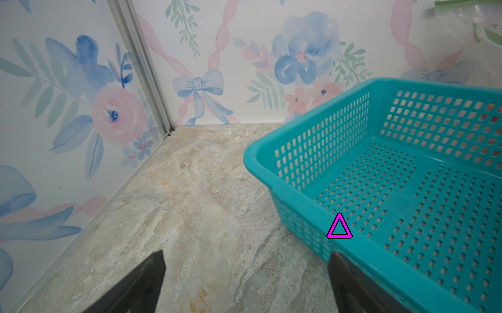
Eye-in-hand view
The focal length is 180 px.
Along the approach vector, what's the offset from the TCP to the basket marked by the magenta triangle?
Estimated 1.9 cm.
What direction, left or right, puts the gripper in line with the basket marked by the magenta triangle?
I'm going with right.
